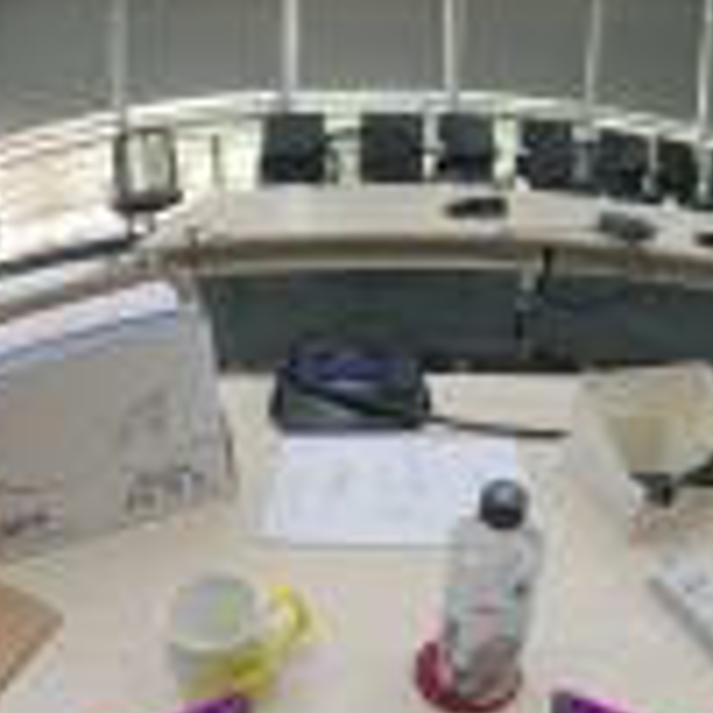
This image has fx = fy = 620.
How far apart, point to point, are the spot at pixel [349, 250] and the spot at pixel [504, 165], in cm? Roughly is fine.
383 cm
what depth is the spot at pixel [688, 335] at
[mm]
2004 mm
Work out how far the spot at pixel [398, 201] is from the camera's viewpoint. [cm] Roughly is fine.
234 cm
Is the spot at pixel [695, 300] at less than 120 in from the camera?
Yep
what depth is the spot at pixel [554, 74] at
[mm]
4929 mm
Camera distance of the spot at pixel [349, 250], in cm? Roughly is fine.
187 cm
